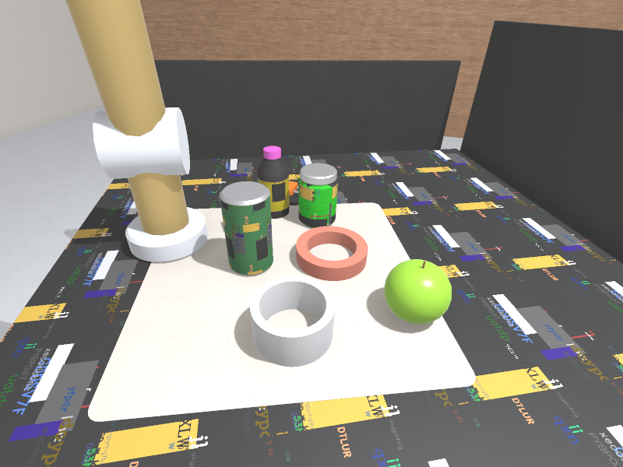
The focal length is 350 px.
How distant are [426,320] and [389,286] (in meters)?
0.056

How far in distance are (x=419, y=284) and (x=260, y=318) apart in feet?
0.595

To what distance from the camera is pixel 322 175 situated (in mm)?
564

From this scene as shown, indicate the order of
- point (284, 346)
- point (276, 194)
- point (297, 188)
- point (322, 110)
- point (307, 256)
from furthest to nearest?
1. point (322, 110)
2. point (297, 188)
3. point (276, 194)
4. point (307, 256)
5. point (284, 346)

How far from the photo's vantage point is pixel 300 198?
0.594 m

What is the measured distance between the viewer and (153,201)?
1.612 ft

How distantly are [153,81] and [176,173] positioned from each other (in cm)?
11.7

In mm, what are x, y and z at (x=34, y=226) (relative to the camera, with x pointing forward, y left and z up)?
(1723, 1369, 37)

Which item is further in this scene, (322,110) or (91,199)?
(91,199)

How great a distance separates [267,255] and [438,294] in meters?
0.235

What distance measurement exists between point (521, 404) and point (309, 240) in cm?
33.2

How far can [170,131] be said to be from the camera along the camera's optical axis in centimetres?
44.4

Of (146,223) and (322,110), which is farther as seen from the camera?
(322,110)

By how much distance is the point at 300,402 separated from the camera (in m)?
0.347

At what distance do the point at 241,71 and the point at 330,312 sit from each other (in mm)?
711

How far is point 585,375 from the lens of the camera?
37.9 cm

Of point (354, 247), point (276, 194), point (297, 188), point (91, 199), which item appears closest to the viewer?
point (354, 247)

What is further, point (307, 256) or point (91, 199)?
point (91, 199)

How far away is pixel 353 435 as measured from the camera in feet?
1.054

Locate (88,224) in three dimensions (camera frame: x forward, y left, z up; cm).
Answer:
(60.8, 39.0, 1.6)

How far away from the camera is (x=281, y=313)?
44.5 cm

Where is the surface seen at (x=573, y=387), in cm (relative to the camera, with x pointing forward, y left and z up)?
(36.7, -27.6, -16.2)

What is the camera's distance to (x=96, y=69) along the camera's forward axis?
385 mm
